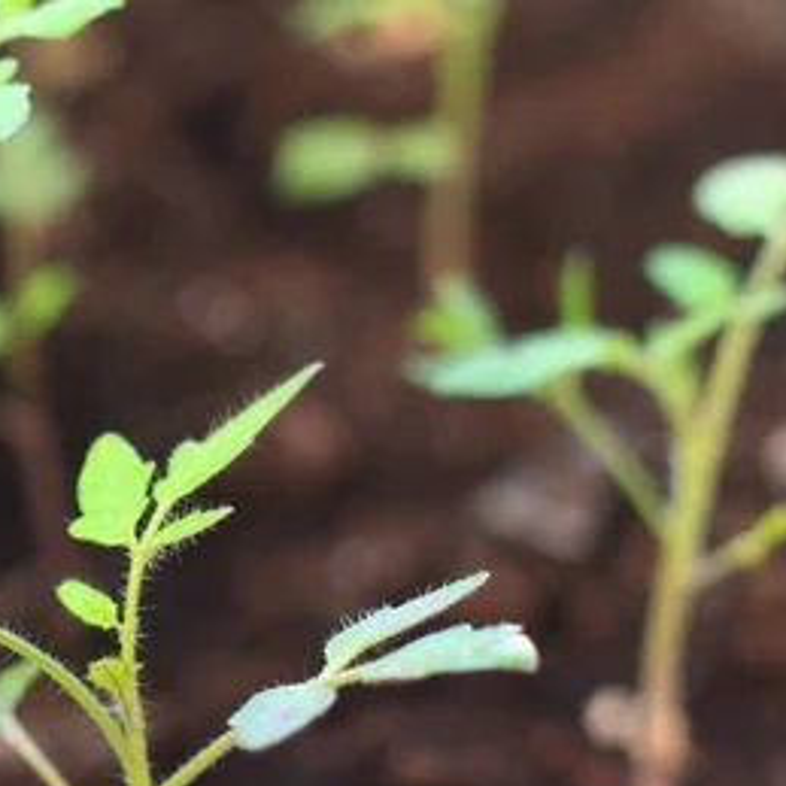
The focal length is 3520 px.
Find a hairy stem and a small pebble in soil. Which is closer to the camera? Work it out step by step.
Hairy stem: at (684, 578), depth ≈ 32.4 cm
Small pebble in soil: at (550, 505), depth ≈ 38.9 cm
Depths: 32.4 < 38.9
Closer to the camera: hairy stem
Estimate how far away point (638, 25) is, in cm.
47.9
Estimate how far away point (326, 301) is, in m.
0.432
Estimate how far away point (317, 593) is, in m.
0.389
